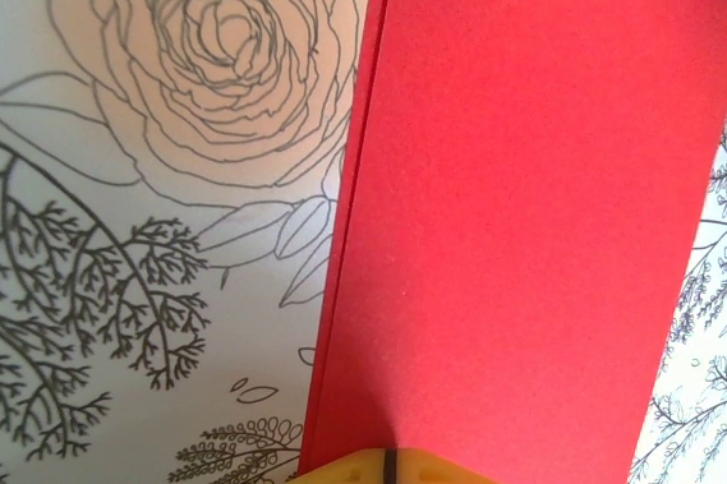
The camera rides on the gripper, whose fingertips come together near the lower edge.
Query: My fingers need to get to the red paper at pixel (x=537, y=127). Left or right, up or down, forward or back, by how much each?
[A] 2.6 centimetres left, then 6.0 centimetres down, then 2.2 centimetres forward [B] 2.6 centimetres right, then 6.0 centimetres up, then 2.2 centimetres forward [C] 2.6 centimetres left, then 6.0 centimetres up, then 2.2 centimetres forward [D] 2.6 centimetres right, then 6.0 centimetres down, then 2.2 centimetres forward
Result: [B] 2.6 centimetres right, then 6.0 centimetres up, then 2.2 centimetres forward
